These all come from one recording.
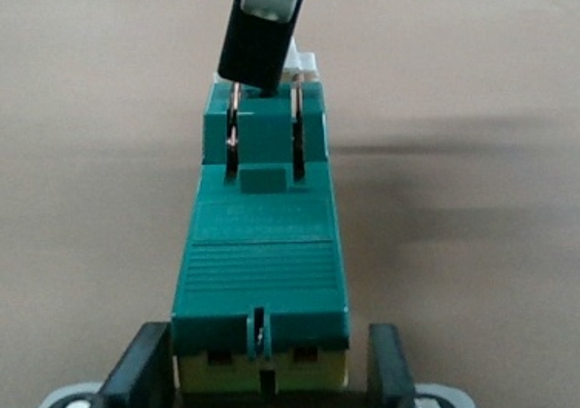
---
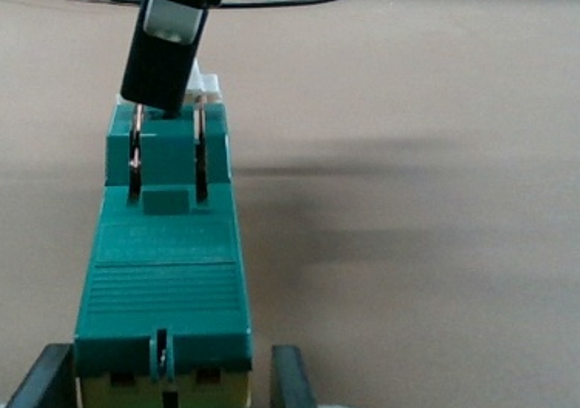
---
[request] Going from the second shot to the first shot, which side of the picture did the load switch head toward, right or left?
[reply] right
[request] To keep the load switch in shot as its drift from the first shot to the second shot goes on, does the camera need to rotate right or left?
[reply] left
